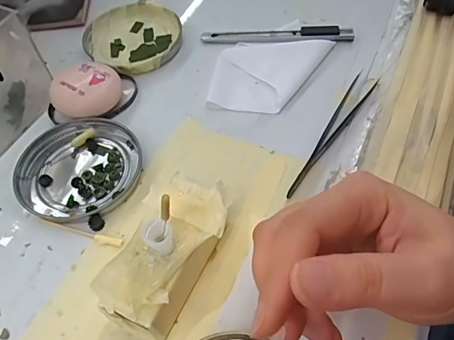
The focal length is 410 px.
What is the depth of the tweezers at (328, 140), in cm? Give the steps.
Edges: (375, 81), (294, 193)
Physical span parallel to the image plane ≈ 9.9 cm
Span in the image = √((375 - 294)² + (193 - 81)²) = 138 px
Depth = focal length × physical span / span in the image = 410 × 9.9 / 138 = 29.4 cm
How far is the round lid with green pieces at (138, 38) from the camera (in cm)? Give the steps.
Edges: (81, 38), (182, 38)
Physical span parallel to the image plane ≈ 8.3 cm
Span in the image = 182 - 81 = 101 px
Depth = focal length × physical span / span in the image = 410 × 8.3 / 101 = 33.7 cm
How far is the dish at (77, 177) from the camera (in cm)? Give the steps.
Edges: (13, 170), (141, 170)
Physical span parallel to the image plane ≈ 8.6 cm
Span in the image = 141 - 13 = 128 px
Depth = focal length × physical span / span in the image = 410 × 8.6 / 128 = 27.5 cm
